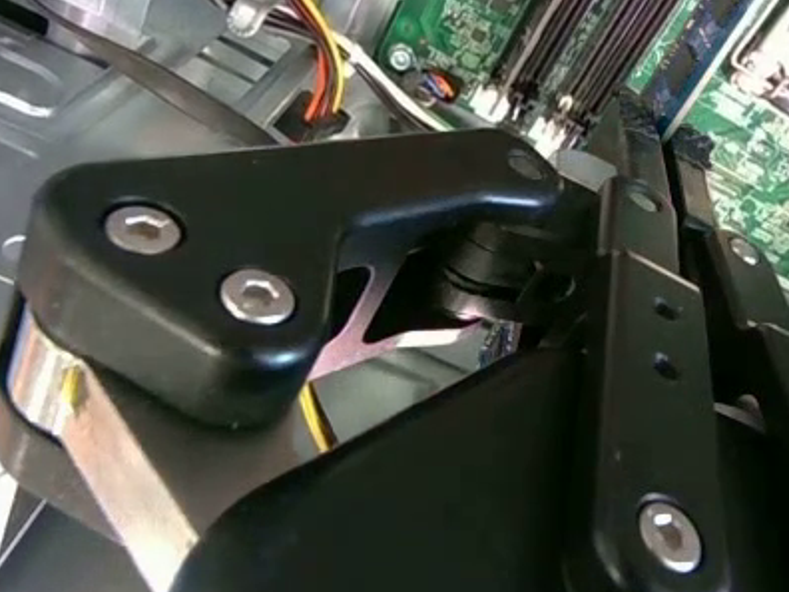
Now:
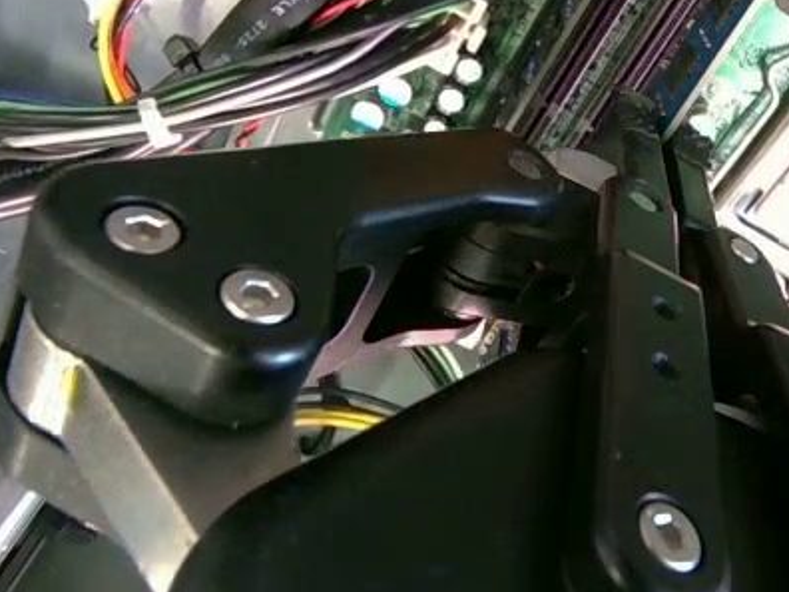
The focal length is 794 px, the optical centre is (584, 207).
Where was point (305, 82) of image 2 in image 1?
out of view
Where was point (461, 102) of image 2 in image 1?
out of view
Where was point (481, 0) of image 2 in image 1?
out of view
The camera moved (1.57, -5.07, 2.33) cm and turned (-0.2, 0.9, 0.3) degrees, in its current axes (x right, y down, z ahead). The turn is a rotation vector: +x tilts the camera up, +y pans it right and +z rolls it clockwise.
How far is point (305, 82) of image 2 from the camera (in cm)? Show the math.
In image 1: out of view, so can't triangulate
Depth by eye ≈ 13.0 cm
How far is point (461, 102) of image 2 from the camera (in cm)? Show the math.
In image 1: out of view, so can't triangulate
Depth by eye ≈ 18.1 cm
